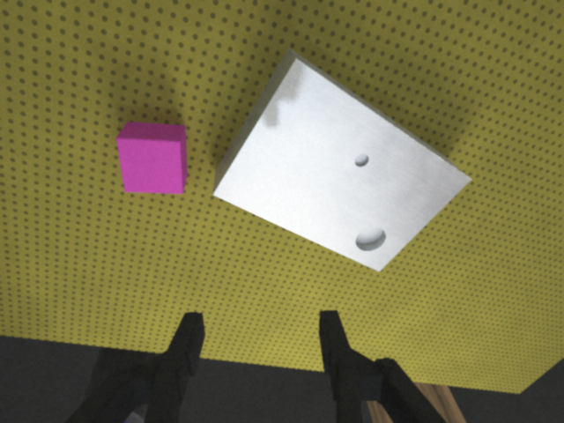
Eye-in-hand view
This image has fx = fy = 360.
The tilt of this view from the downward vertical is 34 deg.
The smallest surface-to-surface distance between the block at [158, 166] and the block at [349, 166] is 2.3 centimetres.
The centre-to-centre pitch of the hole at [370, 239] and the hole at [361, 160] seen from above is 7.9 centimetres.
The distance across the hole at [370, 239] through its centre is 2.7 centimetres.
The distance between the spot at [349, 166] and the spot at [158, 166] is 14.1 centimetres.
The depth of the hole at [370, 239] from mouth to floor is 0.8 centimetres.
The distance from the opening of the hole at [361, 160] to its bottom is 0.4 centimetres.
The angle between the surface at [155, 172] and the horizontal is 0 deg.
